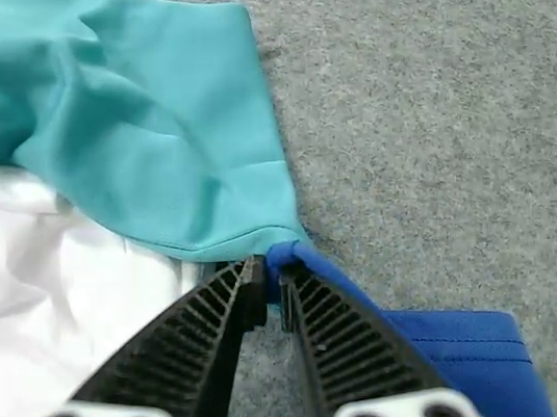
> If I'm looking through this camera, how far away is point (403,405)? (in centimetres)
7.7 cm
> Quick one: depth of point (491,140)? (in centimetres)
23.0 cm
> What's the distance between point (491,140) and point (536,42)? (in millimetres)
79 mm
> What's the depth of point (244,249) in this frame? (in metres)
0.166 m
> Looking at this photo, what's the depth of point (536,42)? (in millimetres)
261 mm
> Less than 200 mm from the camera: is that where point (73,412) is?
yes
